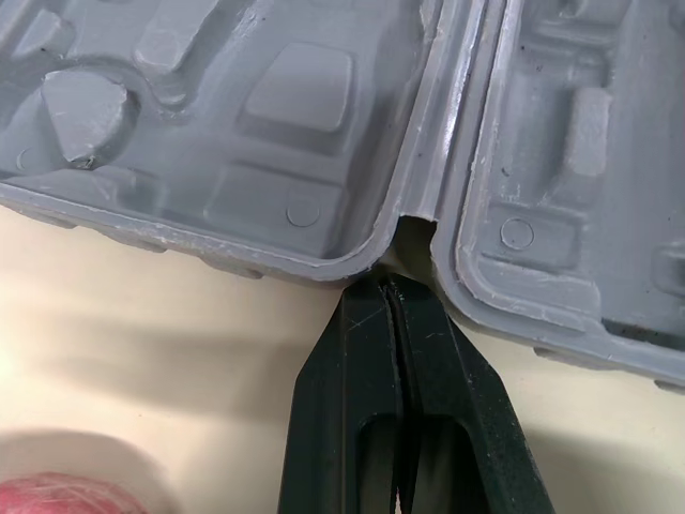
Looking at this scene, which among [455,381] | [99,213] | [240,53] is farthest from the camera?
[240,53]

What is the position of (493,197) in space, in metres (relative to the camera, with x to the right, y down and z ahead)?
(0.034, -0.013, 0.094)

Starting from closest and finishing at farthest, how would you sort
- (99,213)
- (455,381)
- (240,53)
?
(455,381) → (99,213) → (240,53)

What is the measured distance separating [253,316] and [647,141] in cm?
10.4

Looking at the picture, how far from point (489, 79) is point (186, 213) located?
75 mm

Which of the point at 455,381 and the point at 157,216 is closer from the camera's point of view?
the point at 455,381

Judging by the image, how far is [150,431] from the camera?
9.3 cm

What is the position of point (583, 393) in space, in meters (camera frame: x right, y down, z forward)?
(0.050, 0.029, 0.087)

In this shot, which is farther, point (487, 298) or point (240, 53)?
point (240, 53)

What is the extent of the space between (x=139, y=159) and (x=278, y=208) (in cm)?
3.8

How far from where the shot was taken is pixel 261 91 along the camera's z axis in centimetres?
10.8

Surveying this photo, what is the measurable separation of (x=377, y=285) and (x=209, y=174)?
5.0cm

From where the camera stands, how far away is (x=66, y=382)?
0.098 meters

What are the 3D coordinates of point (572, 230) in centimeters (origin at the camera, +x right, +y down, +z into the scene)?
(5.2, -0.6, 9.4)

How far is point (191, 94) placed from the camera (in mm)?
108

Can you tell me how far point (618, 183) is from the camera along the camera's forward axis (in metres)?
0.098

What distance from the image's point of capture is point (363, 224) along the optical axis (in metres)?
0.091

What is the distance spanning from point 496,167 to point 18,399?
0.124 meters

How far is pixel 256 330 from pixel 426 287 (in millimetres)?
40

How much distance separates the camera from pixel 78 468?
9.1 centimetres

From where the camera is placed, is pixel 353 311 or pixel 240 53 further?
pixel 240 53

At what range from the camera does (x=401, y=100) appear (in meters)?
0.101

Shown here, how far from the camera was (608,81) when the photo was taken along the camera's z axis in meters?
0.106
